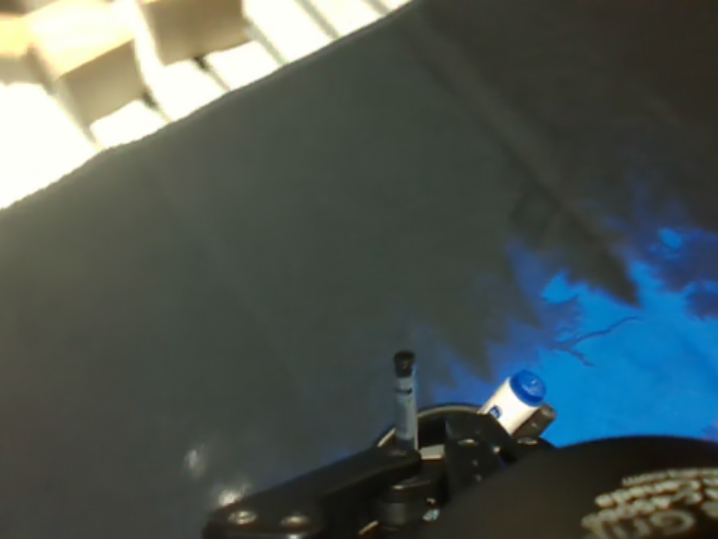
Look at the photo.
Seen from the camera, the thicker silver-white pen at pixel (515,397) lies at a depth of 258 mm.
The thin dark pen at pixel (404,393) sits 255 mm from the camera.
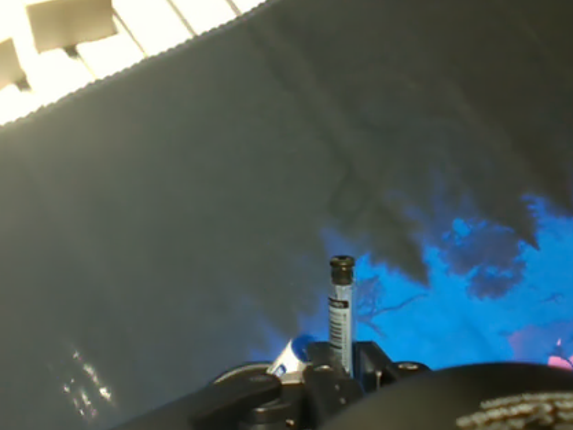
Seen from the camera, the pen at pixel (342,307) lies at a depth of 166 mm.
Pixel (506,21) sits 583 mm from the camera.
